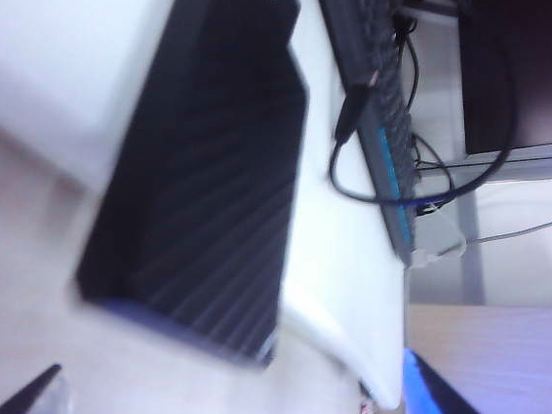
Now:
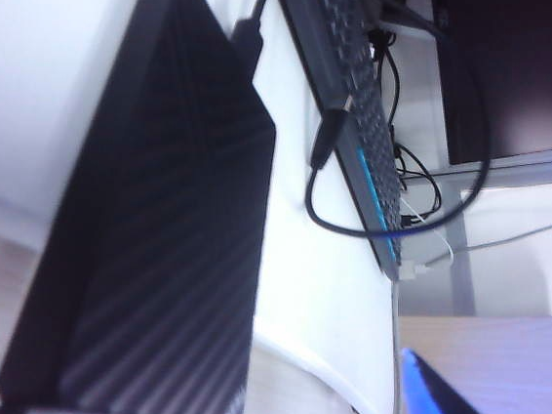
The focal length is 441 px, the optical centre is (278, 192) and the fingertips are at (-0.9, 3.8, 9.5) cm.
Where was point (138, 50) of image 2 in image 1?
out of view
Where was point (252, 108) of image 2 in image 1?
[288, 69]
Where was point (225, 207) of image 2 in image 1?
[264, 156]
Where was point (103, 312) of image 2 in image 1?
[166, 227]
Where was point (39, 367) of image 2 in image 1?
[113, 266]
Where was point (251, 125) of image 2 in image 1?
[287, 85]
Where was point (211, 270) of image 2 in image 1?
[251, 213]
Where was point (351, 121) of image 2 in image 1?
[374, 99]
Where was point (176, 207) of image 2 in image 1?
[224, 147]
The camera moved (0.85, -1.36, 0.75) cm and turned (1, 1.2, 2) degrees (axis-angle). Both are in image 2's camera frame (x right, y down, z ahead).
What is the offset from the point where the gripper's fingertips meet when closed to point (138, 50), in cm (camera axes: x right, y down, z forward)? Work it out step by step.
In image 1: out of view, so can't triangulate
Depth ≈ 11.3 cm
Right of the camera = (x − centre x) × depth ÷ focal length = (138 − 278) × 11.3 ÷ 441 = -3.6 cm
Down from the camera = (y − centre y) × depth ÷ focal length = (50 − 192) × 11.3 ÷ 441 = -3.6 cm
From the fingertips = (right, down, depth) − fingertips = (-3.6, -3.6, 11.3) − (-0.9, 3.8, 9.5) = (-2.7, -7.4, 1.8) cm
Is that point where the fingertips would close? no
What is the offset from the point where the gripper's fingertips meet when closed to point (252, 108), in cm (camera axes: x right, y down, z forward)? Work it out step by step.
In image 1: (288, 69)
Lens distortion: small
Corrected for the turn = (288, 69) rotated by (-1, -1.2, -2) degrees = (275, 77)
Disparity in y = 77 − 108 = -31 px
Pixels from centre = 77 − 192 = -115 px
Depth = (focal length × move down − pixels from centre × move ahead) ÷ disparity = (441 × (-1.36) − (-115) × 0.75) ÷ (-31) = (-599.76 − (-86.25)) ÷ (-31) = -513.51 ÷ (-31) = 16.6 cm
Right of the camera = (x − centre x) × depth ÷ focal length = (252 − 278) × 16.6 ÷ 441 = -1.0 cm
Down from the camera = (y − centre y) × depth ÷ focal length = (108 − 192) × 16.6 ÷ 441 = -3.2 cm
From the fingertips = (right, down, depth) − fingertips = (-1.0, -3.2, 16.6) − (-0.9, 3.8, 9.5) = (-0.1, -7.0, 7.1) cm
Is that point where the fingertips would close? no
